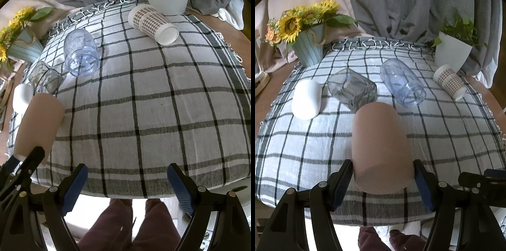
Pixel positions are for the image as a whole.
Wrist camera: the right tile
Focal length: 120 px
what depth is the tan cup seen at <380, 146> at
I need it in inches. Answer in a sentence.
The estimated depth of the tan cup seen at <380, 146> from the camera is 4.2 in.
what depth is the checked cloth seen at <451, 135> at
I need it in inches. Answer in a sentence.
The estimated depth of the checked cloth seen at <451, 135> from the camera is 8.7 in.
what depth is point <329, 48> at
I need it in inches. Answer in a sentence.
The estimated depth of point <329, 48> from the camera is 16.7 in.
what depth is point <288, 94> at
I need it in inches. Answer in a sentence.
The estimated depth of point <288, 94> from the camera is 10.7 in.
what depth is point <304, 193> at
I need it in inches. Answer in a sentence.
The estimated depth of point <304, 193> from the camera is 2.5 in.
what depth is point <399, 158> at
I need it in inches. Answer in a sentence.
The estimated depth of point <399, 158> from the camera is 4.0 in.
